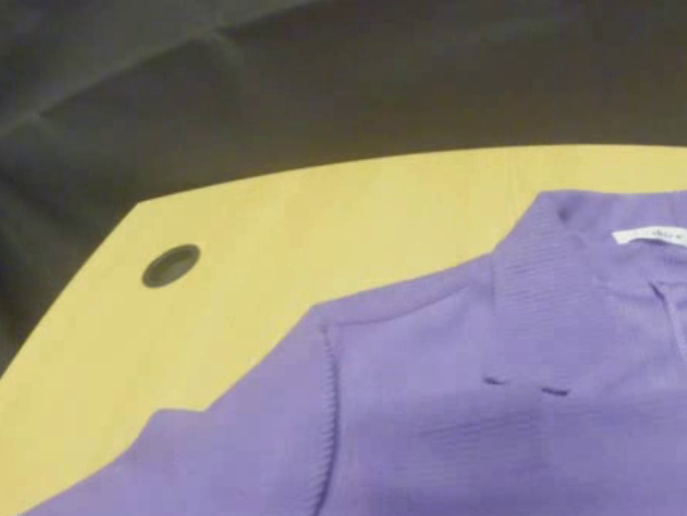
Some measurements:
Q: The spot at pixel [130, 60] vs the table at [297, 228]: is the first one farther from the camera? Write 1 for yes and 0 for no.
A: 1
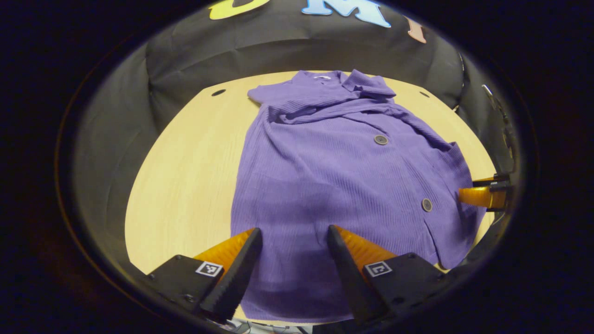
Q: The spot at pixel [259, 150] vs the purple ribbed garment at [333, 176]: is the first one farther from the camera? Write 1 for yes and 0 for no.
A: 1
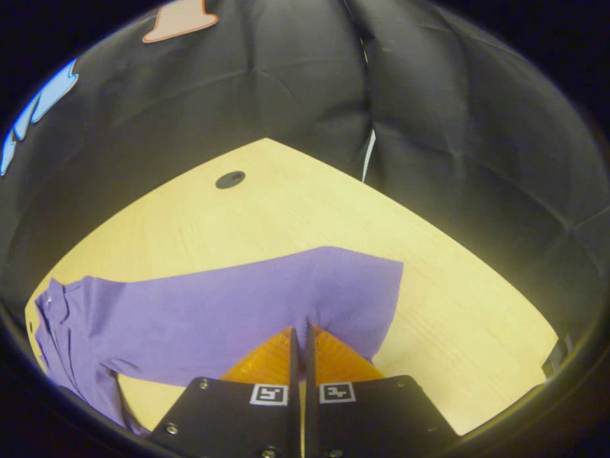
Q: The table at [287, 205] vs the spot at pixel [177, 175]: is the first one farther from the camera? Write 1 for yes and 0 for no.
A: 0
